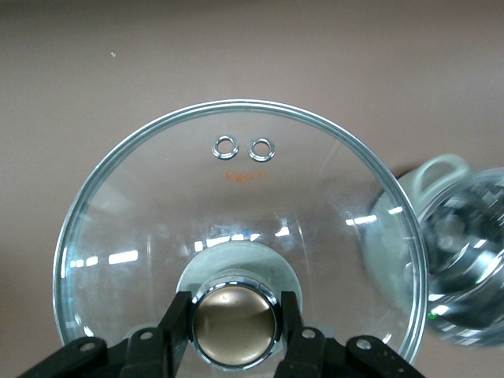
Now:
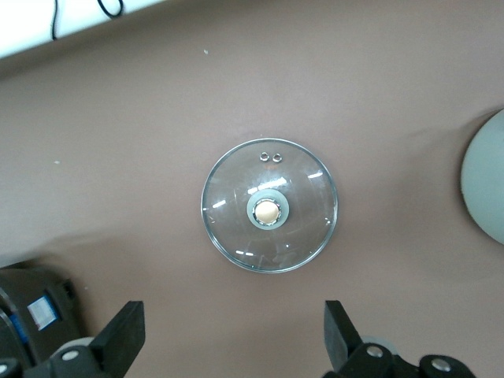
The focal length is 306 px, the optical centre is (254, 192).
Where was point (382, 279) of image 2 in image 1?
hidden
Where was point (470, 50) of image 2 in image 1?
[391, 102]
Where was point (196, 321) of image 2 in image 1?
hidden
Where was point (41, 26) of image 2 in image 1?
out of view
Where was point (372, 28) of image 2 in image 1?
[300, 62]
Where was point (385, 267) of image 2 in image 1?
hidden
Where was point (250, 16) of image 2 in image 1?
[169, 23]
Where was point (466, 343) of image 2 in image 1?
out of view
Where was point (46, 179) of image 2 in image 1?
out of view
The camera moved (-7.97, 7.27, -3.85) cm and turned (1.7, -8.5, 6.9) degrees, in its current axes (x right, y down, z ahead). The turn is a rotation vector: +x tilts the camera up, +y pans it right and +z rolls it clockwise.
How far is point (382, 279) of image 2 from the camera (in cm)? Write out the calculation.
Same point in image 1: hidden, so can't triangulate
Depth by eye ≈ 54.0 cm
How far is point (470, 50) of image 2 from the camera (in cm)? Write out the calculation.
Same point in image 1: (391, 102)
Lens distortion: small
With the camera's turn undone = (391, 102) rotated by (-1.7, 8.5, -6.9) degrees = (435, 85)
Shift in x = 435 - 470 = -35 px
Pixels from centre = 435 - 254 = 181 px
Depth = (focal length · move right - pixels from centre · move ahead) / shift = (306 · (-7.97) - 181 · (-3.85)) / (-35) = (-2438.82 - (-696.85)) / (-35) = -1741.97 / (-35) = 49.8 cm
